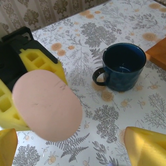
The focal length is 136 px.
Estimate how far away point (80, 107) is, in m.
0.102
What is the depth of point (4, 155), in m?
0.078
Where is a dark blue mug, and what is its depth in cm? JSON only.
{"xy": [123, 69], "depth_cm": 35.9}
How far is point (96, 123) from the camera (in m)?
0.307
